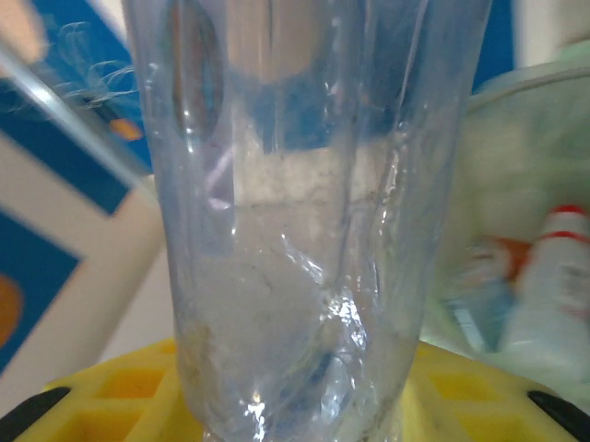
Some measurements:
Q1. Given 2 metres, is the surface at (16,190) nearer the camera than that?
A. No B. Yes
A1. B.

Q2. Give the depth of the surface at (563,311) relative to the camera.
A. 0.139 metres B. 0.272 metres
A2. B.

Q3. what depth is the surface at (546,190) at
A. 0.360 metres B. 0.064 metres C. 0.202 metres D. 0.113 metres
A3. A.

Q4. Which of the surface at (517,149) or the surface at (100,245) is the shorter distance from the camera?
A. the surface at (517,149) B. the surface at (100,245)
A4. A.

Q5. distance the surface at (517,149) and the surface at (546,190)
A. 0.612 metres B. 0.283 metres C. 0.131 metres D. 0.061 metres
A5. D.

